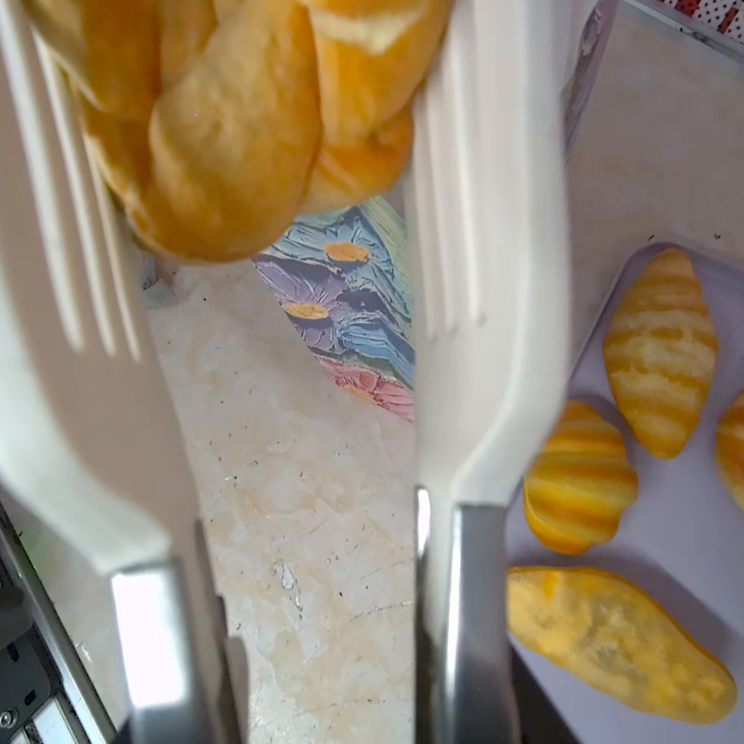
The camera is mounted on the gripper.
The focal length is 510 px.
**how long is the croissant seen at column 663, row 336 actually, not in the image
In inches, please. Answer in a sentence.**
At full length, the croissant seen at column 663, row 336 measures close to 4.4 in.

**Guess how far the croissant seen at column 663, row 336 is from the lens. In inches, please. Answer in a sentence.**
The camera depth at the croissant seen at column 663, row 336 is 13.4 in.

